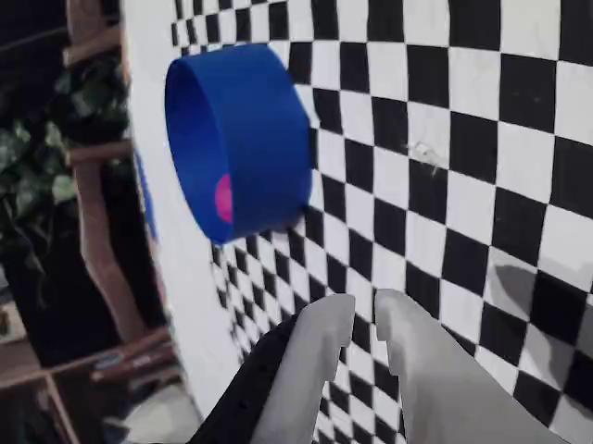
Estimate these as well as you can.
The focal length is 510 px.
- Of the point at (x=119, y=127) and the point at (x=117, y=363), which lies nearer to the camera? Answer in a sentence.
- The point at (x=119, y=127) is closest.
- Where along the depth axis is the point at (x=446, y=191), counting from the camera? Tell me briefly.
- Somewhere near 0.166 meters.
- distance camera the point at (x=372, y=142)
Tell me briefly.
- Maybe 0.193 meters.
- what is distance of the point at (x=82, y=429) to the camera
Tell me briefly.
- Approximately 1.279 meters.
